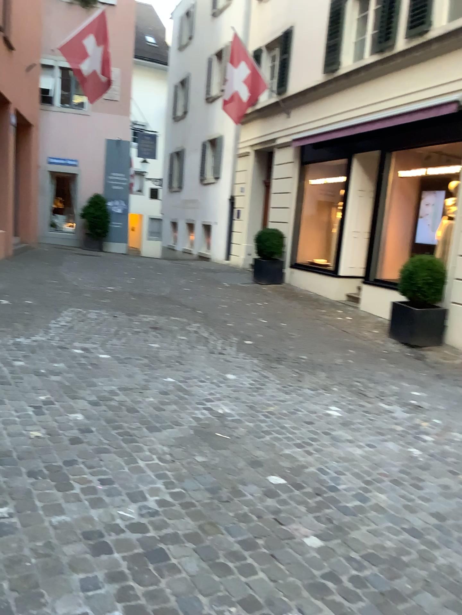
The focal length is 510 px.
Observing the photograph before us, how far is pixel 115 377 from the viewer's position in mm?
4195

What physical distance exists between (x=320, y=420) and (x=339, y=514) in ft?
4.68

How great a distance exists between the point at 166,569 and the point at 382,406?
3212mm

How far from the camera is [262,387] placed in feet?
15.2

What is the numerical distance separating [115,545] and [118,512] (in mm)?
239

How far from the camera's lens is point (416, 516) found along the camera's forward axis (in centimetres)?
274

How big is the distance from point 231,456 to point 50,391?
140cm

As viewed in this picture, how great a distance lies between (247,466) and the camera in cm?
297

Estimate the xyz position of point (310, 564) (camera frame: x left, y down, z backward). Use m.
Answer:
(-0.34, 1.11, -2.14)

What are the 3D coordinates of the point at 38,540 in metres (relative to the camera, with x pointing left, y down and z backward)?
(0.74, 0.92, -1.96)

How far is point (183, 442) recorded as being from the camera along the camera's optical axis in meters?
3.13

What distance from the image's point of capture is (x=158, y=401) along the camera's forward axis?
3.80 metres

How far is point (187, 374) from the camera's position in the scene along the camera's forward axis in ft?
15.1

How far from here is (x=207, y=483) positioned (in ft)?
8.77

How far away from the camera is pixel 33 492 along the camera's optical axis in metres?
2.29

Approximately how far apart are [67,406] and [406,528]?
7.13 ft

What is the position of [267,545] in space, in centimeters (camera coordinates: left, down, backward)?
(-16, 106, -222)
